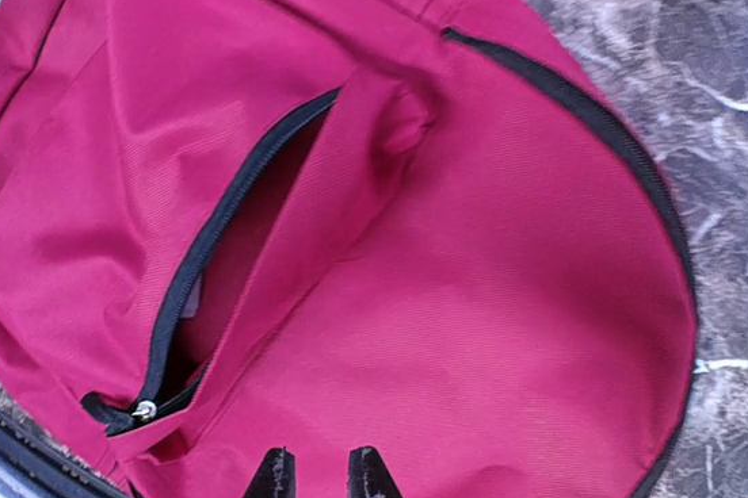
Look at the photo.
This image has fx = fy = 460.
Drawing a vertical divider line midway between the black zipper at pixel <563, 91> and the dark pocket zipper at pixel <149, 406>, which side of it is the dark pocket zipper at pixel <149, 406> on, left or right?
A) right B) left
B
If the black zipper at pixel <563, 91> started tipping sideways toward the dark pocket zipper at pixel <149, 406>, which side of the black zipper at pixel <563, 91>, left or right as the camera sees it, would need a brace?
A) left B) right
A
Which of the dark pocket zipper at pixel <149, 406> or the black zipper at pixel <563, 91> would a wiper moving downward from the image's top border reach sooner?
A) the dark pocket zipper B) the black zipper
B
